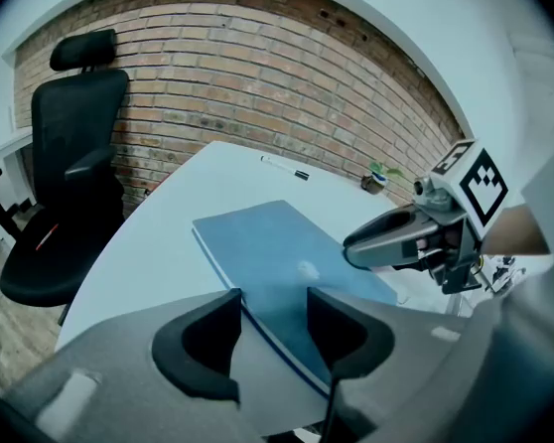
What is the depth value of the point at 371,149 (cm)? About 64.5 centimeters.
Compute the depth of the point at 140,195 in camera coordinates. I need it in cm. About 63.8 centimeters.
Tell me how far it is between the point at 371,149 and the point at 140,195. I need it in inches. About 49.1 inches.
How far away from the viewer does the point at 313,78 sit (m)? About 0.440 meters.
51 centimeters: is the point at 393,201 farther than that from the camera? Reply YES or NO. YES.
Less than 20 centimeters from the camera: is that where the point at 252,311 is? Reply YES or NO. YES.
